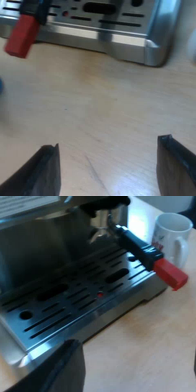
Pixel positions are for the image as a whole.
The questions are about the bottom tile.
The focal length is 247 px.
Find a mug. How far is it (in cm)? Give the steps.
Position in the image: (171, 232)
Endpoints: (152, 235), (187, 243)
Apparent size = sqrt((187 - 152)^2 + (243 - 235)^2) = 36 px
Real size ≈ 8.1 cm
Depth = focal length * real size / apparent size = 247 * 8.1 / 36 = 55.6 cm
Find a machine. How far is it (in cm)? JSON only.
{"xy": [72, 298], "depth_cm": 40.0}
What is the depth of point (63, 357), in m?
0.096
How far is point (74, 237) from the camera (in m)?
0.427
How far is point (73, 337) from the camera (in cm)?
36.1
